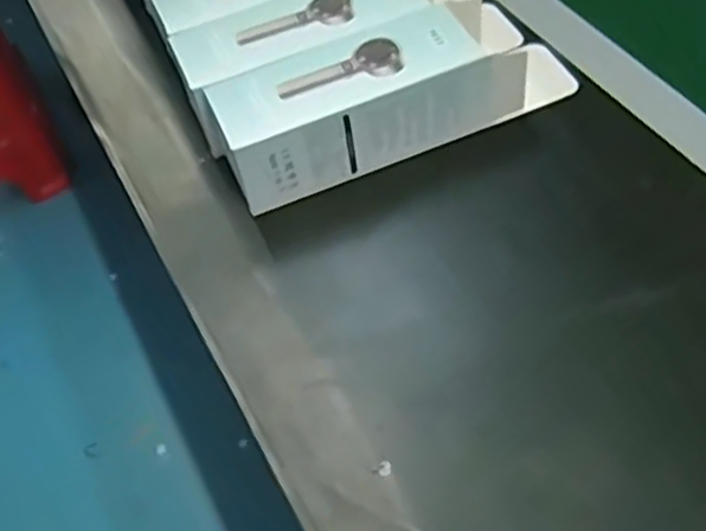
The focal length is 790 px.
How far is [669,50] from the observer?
3.292 ft

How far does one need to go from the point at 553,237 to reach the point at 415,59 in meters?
0.134

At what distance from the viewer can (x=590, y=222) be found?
0.449 metres

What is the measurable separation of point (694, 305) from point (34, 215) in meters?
1.401

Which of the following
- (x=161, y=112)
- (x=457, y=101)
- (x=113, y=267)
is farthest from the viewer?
(x=113, y=267)

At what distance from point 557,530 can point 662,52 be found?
81.7 centimetres

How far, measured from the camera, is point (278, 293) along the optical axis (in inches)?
18.06

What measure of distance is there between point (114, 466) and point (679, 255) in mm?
1011

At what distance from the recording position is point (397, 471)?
38.1 cm

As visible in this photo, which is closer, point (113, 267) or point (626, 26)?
point (626, 26)

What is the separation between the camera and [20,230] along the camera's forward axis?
5.039 feet

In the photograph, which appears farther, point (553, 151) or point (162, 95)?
point (162, 95)

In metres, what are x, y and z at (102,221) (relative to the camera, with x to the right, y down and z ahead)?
(-0.474, -0.084, 1.501)

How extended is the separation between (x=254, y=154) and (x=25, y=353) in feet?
3.399

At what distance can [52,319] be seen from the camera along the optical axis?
54.50 inches

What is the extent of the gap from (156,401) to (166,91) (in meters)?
0.753

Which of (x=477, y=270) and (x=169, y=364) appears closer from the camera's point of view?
(x=477, y=270)

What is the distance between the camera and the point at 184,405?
1.221 meters

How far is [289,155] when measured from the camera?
0.460m

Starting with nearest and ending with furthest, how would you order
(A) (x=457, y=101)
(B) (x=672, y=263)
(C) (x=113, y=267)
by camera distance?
(B) (x=672, y=263) → (A) (x=457, y=101) → (C) (x=113, y=267)

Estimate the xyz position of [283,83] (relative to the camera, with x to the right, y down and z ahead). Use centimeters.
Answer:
(-4.1, -10.8, 47.0)

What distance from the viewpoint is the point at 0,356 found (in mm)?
1338

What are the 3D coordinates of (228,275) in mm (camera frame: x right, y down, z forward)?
(-75, 6, 472)
